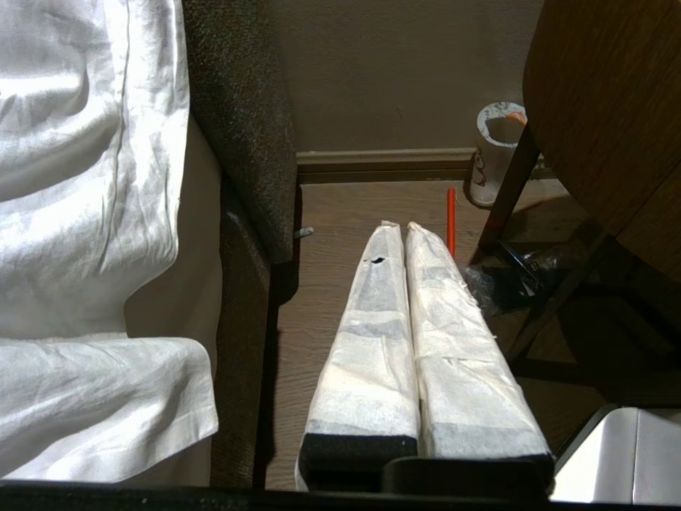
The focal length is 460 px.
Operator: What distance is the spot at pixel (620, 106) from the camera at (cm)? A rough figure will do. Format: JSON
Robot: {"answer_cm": 28}
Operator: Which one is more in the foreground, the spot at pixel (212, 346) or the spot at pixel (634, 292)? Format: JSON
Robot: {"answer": "spot at pixel (212, 346)"}
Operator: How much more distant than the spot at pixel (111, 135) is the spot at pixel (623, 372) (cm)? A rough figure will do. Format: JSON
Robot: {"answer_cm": 47}
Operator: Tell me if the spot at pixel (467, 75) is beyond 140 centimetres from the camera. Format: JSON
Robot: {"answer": false}
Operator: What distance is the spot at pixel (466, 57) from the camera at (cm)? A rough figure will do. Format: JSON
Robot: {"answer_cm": 69}
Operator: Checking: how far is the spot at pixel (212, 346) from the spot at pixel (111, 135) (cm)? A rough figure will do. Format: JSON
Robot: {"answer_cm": 21}
